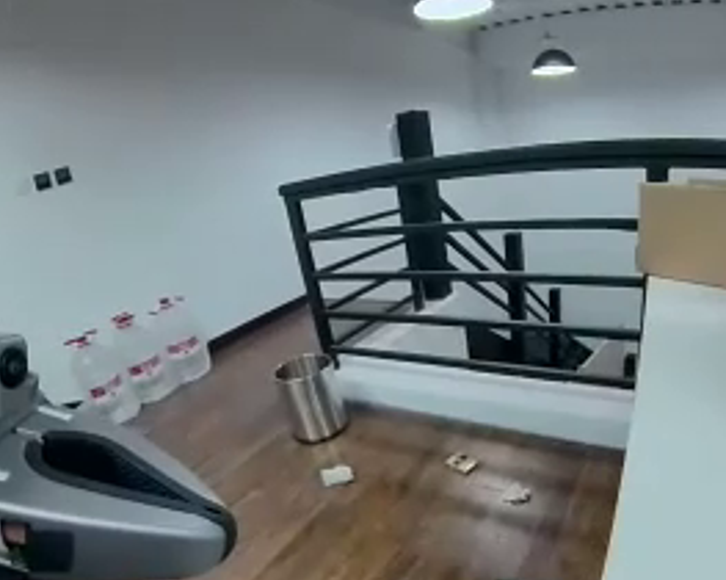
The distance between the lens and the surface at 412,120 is 257.1 centimetres.
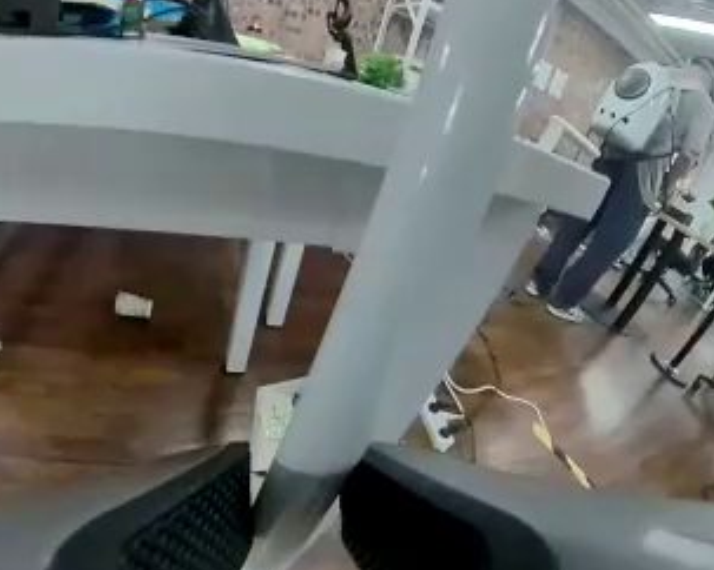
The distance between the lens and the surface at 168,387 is 81.0 centimetres.
